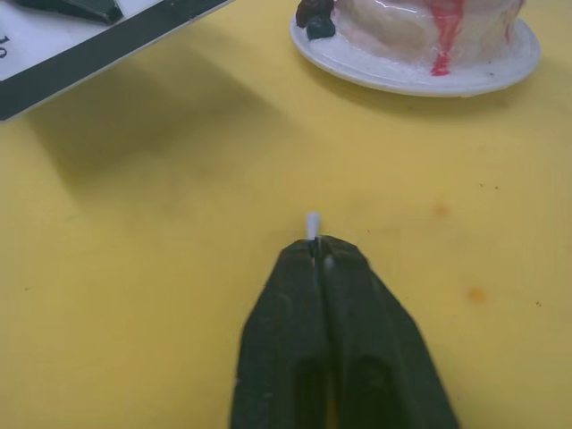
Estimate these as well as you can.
### Which is closest to the camera between the white-tipped match seen at (x=312, y=222) and the point at (x=493, y=30)?
That would be the white-tipped match seen at (x=312, y=222).

### The point at (x=290, y=220) or the point at (x=413, y=63): which one is nearer the camera?
The point at (x=290, y=220), by the look of it.

### What depth does the camera see the point at (x=376, y=79) at?
Estimated at 14.9 cm.

### is the camera less than 4 cm away from the point at (x=345, y=248)
No.

### Could you work out the distance between the white-tipped match seen at (x=312, y=222) and the point at (x=413, y=63)?
It comes to 9.1 cm.

### Give the depth of the point at (x=503, y=197) relative to the camera.
Its depth is about 12.5 cm.

### Can you tell how far the point at (x=55, y=42) is from the camera?
Roughly 10.6 cm from the viewpoint.

### Please give distance of the point at (x=493, y=30) from the point at (x=55, y=42).
16.4 cm

